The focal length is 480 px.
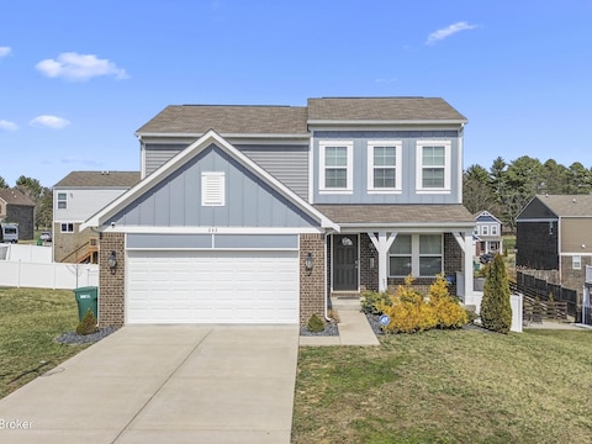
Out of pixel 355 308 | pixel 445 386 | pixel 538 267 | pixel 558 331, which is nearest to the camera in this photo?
pixel 445 386

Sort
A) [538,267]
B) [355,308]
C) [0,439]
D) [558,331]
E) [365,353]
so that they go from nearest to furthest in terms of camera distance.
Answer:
1. [0,439]
2. [365,353]
3. [355,308]
4. [558,331]
5. [538,267]

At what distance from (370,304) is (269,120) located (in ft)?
28.1

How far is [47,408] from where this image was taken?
7805mm

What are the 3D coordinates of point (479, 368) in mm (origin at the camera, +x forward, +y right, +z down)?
(9854, 3823, 3047)

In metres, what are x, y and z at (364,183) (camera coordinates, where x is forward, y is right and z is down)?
(17.97, 2.59, -1.47)

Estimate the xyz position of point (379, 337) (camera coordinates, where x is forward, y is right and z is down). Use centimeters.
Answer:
(1248, 219, 303)

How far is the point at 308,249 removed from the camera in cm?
1353

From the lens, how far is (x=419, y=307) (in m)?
13.3

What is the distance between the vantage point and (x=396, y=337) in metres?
12.5

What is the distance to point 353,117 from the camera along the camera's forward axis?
1800 cm

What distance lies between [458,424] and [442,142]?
12.7 meters

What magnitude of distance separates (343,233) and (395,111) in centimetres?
537

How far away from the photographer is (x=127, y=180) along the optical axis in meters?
35.0

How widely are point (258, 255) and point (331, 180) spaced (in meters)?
5.62

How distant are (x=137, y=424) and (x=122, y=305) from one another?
691 centimetres

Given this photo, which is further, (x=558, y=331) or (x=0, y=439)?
(x=558, y=331)

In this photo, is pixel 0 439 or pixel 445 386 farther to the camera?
pixel 445 386

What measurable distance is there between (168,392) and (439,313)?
26.0 feet

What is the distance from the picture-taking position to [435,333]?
12.9 m

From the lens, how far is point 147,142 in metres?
18.2

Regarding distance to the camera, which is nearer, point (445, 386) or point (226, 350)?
point (445, 386)

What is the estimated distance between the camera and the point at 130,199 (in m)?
13.4
